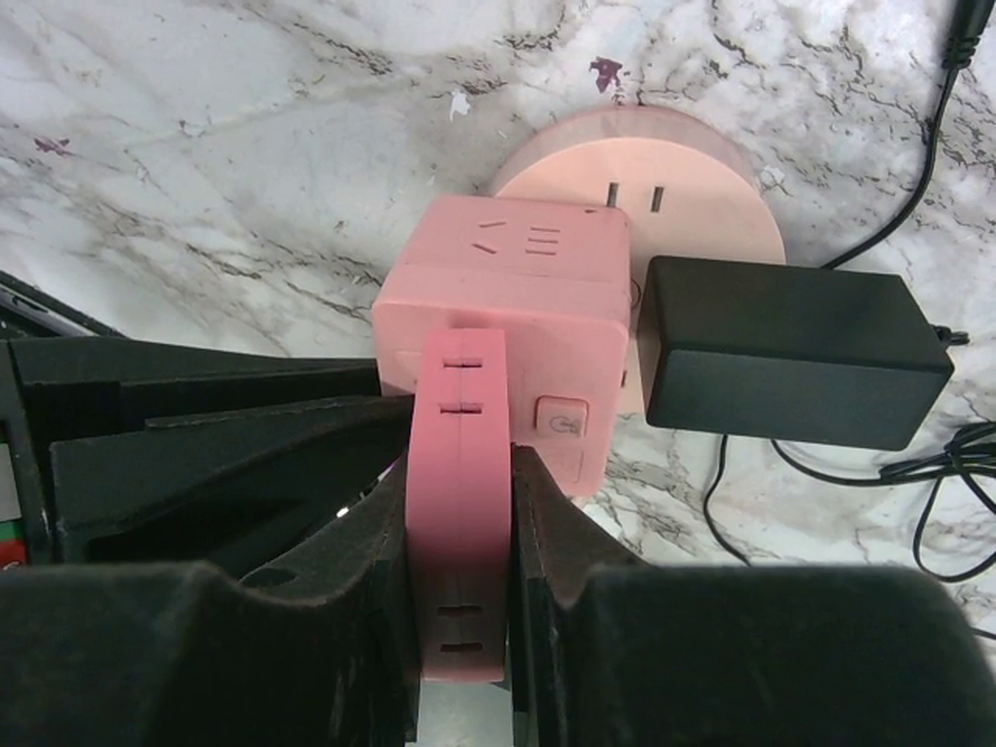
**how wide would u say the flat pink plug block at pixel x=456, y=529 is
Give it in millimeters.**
roughly 18 mm

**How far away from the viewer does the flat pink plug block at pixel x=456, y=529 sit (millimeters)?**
roughly 102 mm

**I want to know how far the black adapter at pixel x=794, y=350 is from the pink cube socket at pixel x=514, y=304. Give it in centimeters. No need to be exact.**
roughly 7 cm

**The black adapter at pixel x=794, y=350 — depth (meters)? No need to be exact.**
roughly 0.15 m

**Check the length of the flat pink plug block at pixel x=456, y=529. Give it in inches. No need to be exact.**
roughly 3 in

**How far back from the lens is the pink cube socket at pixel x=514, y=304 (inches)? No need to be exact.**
roughly 5 in

